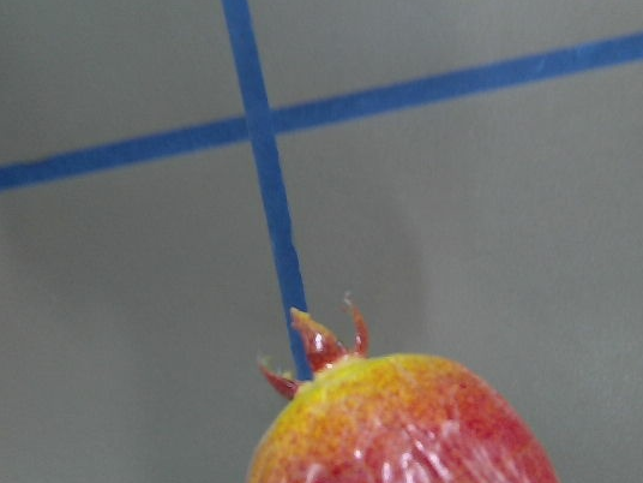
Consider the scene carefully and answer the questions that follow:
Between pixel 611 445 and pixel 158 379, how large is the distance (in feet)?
0.618

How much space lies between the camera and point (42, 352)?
240 millimetres

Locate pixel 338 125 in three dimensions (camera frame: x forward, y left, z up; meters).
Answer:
(0.218, -0.007, 0.046)

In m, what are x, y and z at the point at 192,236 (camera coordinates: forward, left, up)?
(0.228, 0.053, 0.002)

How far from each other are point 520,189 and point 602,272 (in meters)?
0.046

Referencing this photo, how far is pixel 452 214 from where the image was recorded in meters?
0.217

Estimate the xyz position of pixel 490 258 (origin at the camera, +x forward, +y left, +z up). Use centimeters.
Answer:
(21.7, -6.7, -0.7)

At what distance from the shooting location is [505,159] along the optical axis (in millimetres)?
212

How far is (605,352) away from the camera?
0.216 metres

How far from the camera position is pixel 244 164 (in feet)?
0.733

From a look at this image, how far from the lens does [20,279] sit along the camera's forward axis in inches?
9.36

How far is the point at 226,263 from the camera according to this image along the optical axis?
0.749 ft

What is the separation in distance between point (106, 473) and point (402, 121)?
19.5cm

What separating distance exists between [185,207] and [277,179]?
4.0 cm

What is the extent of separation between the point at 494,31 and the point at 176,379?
0.189 meters

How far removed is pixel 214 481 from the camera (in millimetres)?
238

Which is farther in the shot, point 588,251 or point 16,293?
point 16,293

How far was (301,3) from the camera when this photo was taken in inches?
8.44

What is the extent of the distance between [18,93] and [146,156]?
0.059 metres

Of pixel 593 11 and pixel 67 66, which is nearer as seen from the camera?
pixel 593 11
